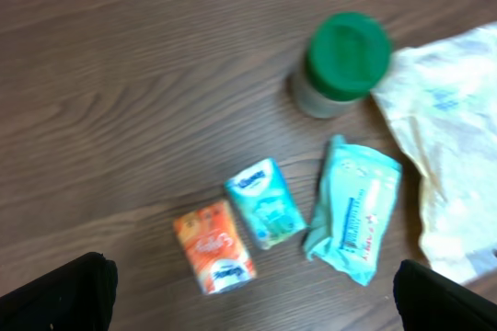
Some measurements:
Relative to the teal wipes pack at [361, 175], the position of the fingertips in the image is lower.
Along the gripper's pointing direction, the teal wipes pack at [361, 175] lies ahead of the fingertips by 18 centimeters.
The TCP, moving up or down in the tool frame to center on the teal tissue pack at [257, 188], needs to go 6 centimeters down.
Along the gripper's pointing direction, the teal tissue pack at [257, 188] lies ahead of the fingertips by 16 centimeters.
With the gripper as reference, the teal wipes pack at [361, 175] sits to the right.
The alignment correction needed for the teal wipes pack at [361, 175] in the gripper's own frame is 10 centimeters right and 6 centimeters down.
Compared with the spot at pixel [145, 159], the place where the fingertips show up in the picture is lower.
